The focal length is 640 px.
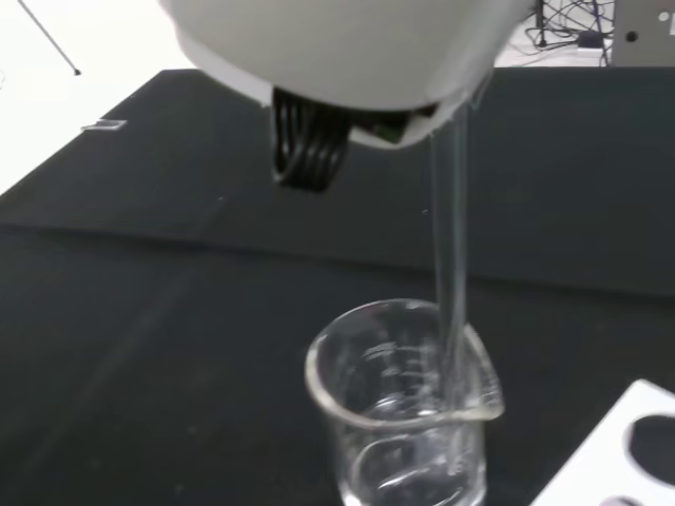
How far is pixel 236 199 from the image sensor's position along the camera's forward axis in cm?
54.8

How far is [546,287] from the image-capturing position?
0.410 m

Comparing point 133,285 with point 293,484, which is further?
point 133,285

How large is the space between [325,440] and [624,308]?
19.4cm

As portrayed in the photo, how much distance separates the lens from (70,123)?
263.1 cm

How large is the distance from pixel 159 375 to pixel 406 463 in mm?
180

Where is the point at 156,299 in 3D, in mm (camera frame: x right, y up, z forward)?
(-130, -32, 455)

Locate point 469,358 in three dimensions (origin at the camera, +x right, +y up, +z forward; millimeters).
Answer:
(52, -42, 259)

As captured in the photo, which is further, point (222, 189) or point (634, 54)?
point (634, 54)

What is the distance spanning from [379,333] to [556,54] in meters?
2.490

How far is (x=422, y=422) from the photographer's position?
22.6 cm

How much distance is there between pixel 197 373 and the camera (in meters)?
0.393

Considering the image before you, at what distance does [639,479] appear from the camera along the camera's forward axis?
0.960 ft

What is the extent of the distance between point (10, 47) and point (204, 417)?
3.813m

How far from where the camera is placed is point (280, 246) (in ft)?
1.593

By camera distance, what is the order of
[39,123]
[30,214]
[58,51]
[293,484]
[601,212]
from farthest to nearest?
1. [58,51]
2. [39,123]
3. [30,214]
4. [601,212]
5. [293,484]

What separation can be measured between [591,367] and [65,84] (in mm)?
3092

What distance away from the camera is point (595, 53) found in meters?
2.442

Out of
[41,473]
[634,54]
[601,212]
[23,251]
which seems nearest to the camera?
[41,473]

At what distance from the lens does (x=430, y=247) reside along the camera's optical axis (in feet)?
1.503

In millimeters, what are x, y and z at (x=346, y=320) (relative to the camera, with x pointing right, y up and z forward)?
(2, -29, 273)

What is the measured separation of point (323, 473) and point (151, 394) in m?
0.123

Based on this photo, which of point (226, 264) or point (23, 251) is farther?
point (23, 251)
